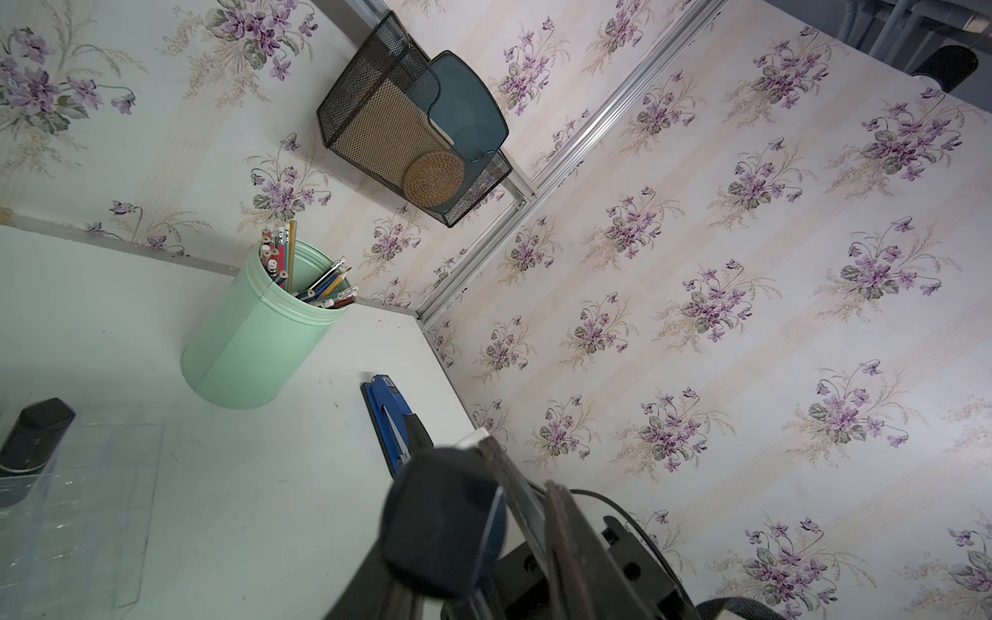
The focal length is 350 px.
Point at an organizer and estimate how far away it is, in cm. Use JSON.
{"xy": [408, 112], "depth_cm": 43.6}
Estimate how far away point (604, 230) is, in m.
0.75
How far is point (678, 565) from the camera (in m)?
0.60
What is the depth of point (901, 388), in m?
0.51
